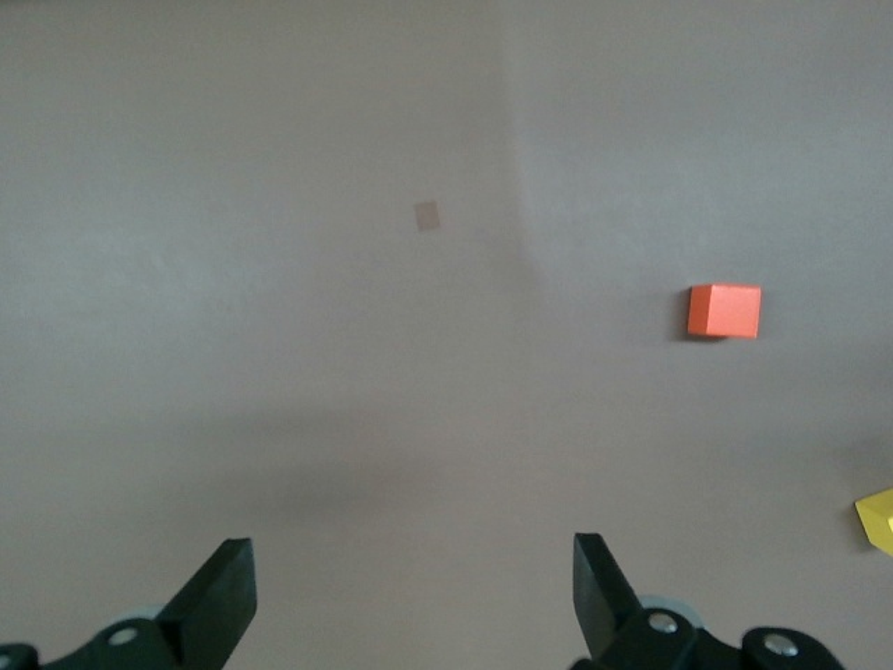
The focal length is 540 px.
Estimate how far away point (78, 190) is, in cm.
57.4
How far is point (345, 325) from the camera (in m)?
0.573
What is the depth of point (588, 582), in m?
0.134
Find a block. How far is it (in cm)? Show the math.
Location: (723, 310)
Edge pixels: (722, 337), (727, 283)
Span in the image = √((727 - 722)² + (337 - 283)²) = 54 px
Real span ≈ 5.1 cm
Depth = focal length × real span / span in the image = 540 × 5.1 / 54 = 51.0 cm
